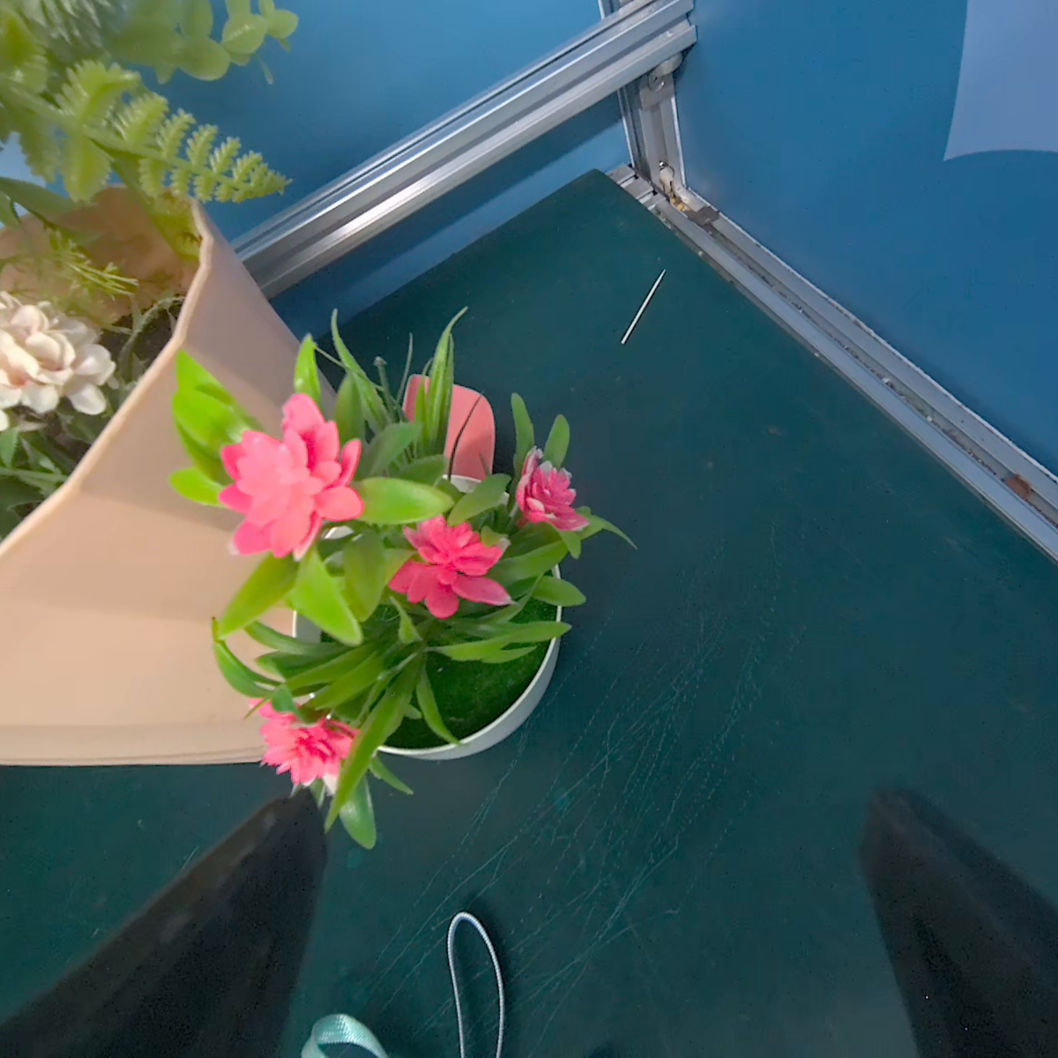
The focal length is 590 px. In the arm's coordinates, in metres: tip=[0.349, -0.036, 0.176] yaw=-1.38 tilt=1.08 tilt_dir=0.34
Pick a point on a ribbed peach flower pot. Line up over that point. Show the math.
Ribbed peach flower pot: at (57, 663)
Going straight down, the gripper lands at: (699, 901)
Offset right in the image ≈ -0.167 m
Offset up in the image ≈ 0.049 m
Image right, in the arm's axes = (cos(yaw), sin(yaw)) = (cos(-1.38), sin(-1.38)) = (0.190, -0.982)
Image up, in the arm's axes = (-sin(yaw), cos(yaw)) = (0.982, 0.190)
Move = offset right × image right + offset up × image up = -0.167 × (0.190, -0.982) + 0.049 × (0.982, 0.190) = (0.016, 0.173) m
Goal = tip + move = (0.349, -0.036) + (0.016, 0.173) = (0.365, 0.137) m
Distance to move = √(0.016² + 0.173²) = 0.174 m
Lined up before moving (within 0.02 m)? 0.174 ≥ 0.02, so no
